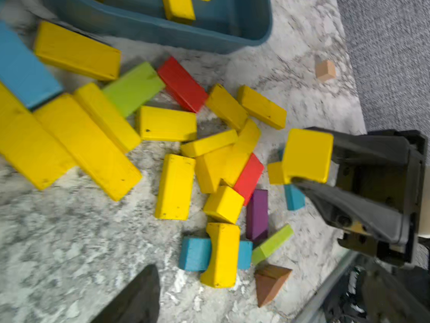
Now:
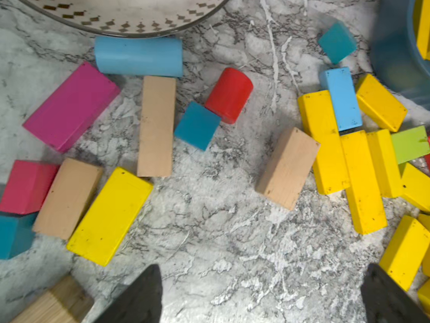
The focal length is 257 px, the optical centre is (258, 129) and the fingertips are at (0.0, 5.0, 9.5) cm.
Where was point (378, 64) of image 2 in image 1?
[55, 6]
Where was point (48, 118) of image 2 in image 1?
out of view
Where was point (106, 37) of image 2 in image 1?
out of view
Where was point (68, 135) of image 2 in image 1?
out of view
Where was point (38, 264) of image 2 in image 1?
out of view
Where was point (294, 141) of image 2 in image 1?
out of view
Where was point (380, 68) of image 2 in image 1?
[59, 10]
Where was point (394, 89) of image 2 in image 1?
[92, 30]
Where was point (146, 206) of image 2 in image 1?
out of view
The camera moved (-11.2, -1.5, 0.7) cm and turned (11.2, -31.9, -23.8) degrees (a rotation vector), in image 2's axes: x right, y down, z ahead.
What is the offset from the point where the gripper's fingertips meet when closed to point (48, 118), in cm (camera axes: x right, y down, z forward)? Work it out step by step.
In image 1: out of view, so can't triangulate
Depth ≈ 18.0 cm
Right of the camera = (x - centre x) · depth / focal length = (48 - 258) · 18.0 / 257 = -14.7 cm
Down from the camera = (y - centre y) · depth / focal length = (118 - 129) · 18.0 / 257 = -0.8 cm
From the fingertips = (right, down, depth) - fingertips = (-14.7, -0.8, 18.0) - (0.0, 5.0, 9.5) = (-14.7, -5.8, 8.5) cm
Between the fingers? no
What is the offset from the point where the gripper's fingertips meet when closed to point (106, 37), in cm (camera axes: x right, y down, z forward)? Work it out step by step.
In image 1: out of view, so can't triangulate
Depth ≈ 18.3 cm
Right of the camera ≈ -10.9 cm
Down from the camera ≈ -6.2 cm
From the fingertips = (right, down, depth) - fingertips = (-10.9, -6.2, 18.3) - (0.0, 5.0, 9.5) = (-10.9, -11.2, 8.8) cm
Between the fingers? no
